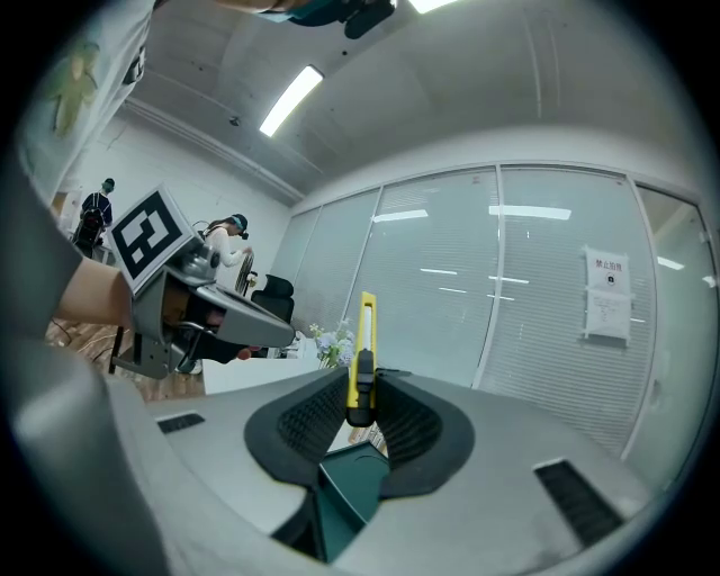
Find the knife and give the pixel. (363, 336)
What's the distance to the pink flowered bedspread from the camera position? I'd need a view that shows the pink flowered bedspread, and this one doesn't.
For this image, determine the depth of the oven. No oven in view, so I can't say.
